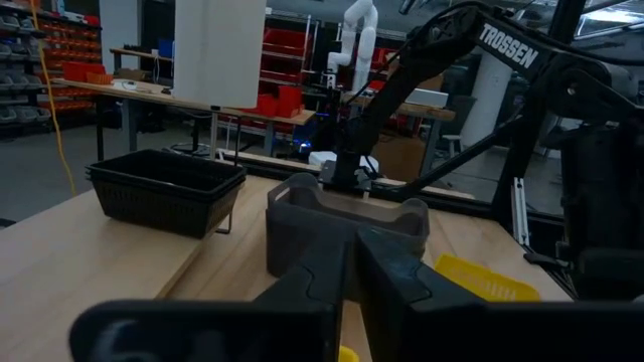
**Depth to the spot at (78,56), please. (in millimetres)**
Approximately 3658 millimetres

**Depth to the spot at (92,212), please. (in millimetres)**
Approximately 432 millimetres

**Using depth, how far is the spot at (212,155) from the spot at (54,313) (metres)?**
Approximately 0.446 metres

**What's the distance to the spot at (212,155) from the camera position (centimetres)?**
Approximately 68.7 centimetres

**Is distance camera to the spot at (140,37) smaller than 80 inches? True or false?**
False

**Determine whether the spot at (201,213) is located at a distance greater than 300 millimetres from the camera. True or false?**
True

